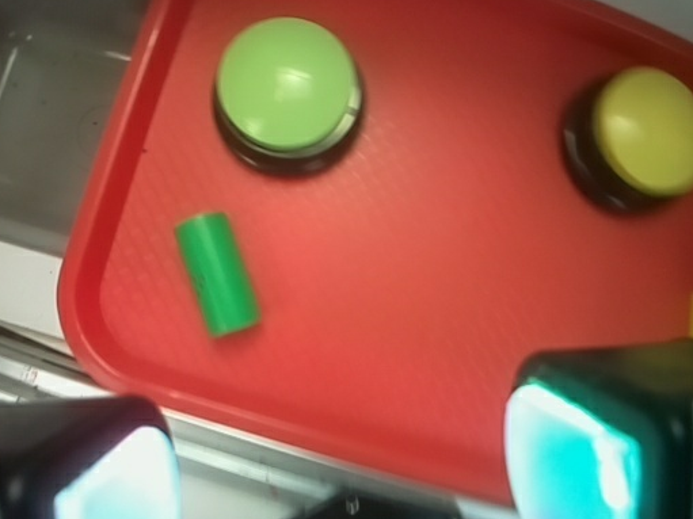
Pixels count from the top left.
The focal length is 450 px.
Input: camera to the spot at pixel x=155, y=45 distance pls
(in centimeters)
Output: I'd estimate 24.7 centimeters.
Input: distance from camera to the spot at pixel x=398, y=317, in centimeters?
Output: 25.0 centimeters.
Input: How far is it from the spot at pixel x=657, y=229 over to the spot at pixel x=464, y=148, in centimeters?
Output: The distance is about 12.8 centimeters.
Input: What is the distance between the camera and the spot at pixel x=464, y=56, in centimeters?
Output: The spot at pixel x=464, y=56 sits about 26.5 centimeters away.
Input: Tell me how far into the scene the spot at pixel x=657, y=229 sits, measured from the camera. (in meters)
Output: Roughly 0.261 meters.
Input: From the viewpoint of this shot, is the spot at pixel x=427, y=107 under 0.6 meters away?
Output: Yes
